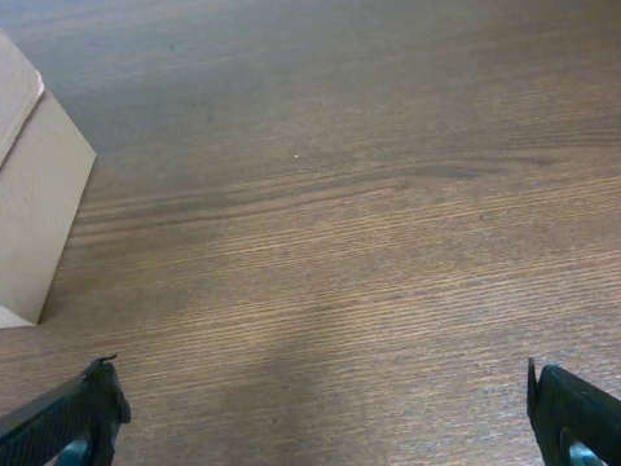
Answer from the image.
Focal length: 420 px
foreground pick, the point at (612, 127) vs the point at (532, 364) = point at (532, 364)
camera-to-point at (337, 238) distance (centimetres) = 24.8
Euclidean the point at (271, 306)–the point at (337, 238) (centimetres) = 5.5
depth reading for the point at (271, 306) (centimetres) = 22.8
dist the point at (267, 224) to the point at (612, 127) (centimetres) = 24.1
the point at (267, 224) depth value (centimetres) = 26.0
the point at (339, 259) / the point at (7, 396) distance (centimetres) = 18.4
